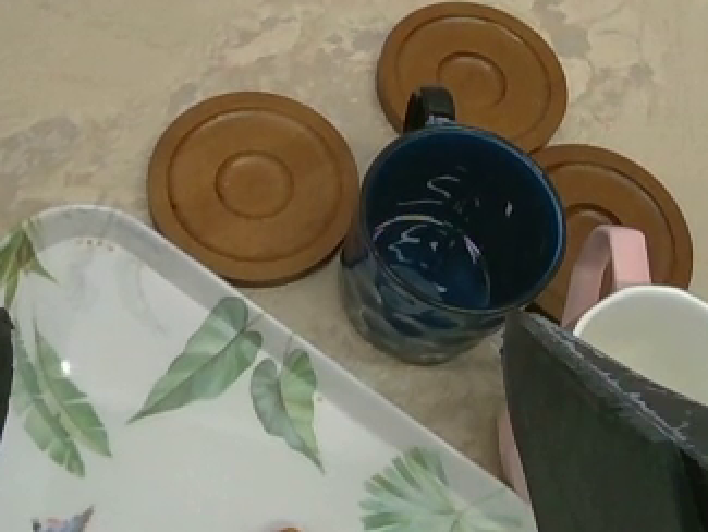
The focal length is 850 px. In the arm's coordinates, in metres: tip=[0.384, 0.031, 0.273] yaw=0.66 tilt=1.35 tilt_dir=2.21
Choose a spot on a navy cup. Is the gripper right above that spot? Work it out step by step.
Navy cup: pixel (454, 238)
Spot straight below the gripper: (225, 528)
Offset right in the image ≈ 0.107 m
Offset up in the image ≈ 0.131 m
Image right, in the arm's axes = (cos(yaw), sin(yaw)) = (cos(0.66), sin(0.66)) = (0.790, 0.613)
Image up, in the arm's axes = (-sin(yaw), cos(yaw)) = (-0.613, 0.790)
Move = offset right × image right + offset up × image up = 0.107 × (0.790, 0.613) + 0.131 × (-0.613, 0.790) = (0.004, 0.169) m
Target = tip + move = (0.384, 0.031) + (0.004, 0.169) = (0.388, 0.200) m
Distance to move = √(0.004² + 0.169²) = 0.169 m
Lined up (within 0.02 m)? 0.169 ≥ 0.02, so no
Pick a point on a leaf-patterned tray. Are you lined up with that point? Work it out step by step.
Leaf-patterned tray: pixel (179, 432)
Spot straight below the gripper: (225, 528)
Offset right in the image ≈ -0.022 m
Offset up in the image ≈ 0.040 m
Image right, in the arm's axes = (cos(yaw), sin(yaw)) = (cos(0.66), sin(0.66)) = (0.790, 0.613)
Image up, in the arm's axes = (-sin(yaw), cos(yaw)) = (-0.613, 0.790)
Move = offset right × image right + offset up × image up = -0.022 × (0.790, 0.613) + 0.040 × (-0.613, 0.790) = (-0.042, 0.018) m
Target = tip + move = (0.384, 0.031) + (-0.042, 0.018) = (0.342, 0.049) m
Distance to move = √((-0.042)² + 0.018²) = 0.046 m
Lined up (within 0.02 m)? 0.046 ≥ 0.02, so no
